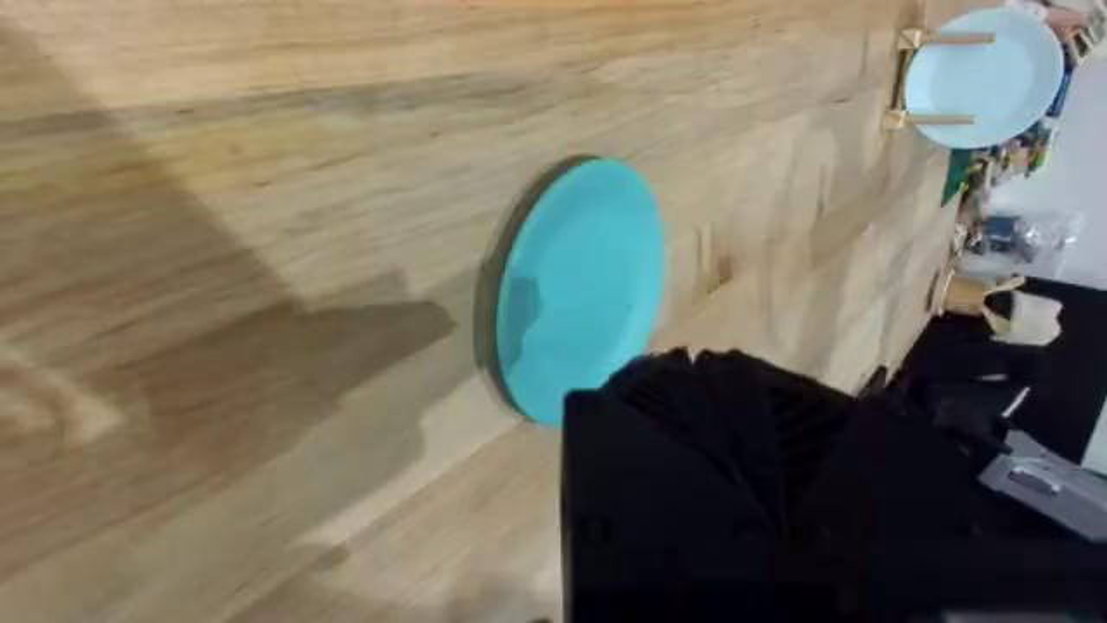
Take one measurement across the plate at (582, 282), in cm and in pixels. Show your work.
Physical span ≈ 11.3 cm
Opposite edges: (549, 425), (610, 162)
Span in pixels = √((610 − 549)² + (425 − 162)²) = 270 px
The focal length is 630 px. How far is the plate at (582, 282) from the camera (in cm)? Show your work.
Distance = focal length × physical span ÷ span in pixels = 630 × 11.3 ÷ 270 = 26.4 cm
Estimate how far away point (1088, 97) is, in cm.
227.8
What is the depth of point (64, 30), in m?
0.122
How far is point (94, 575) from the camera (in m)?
0.149
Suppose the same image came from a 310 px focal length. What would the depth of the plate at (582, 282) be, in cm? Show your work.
Distance = focal length × physical span ÷ span in pixels = 310 × 11.3 ÷ 270 = 13.0 cm
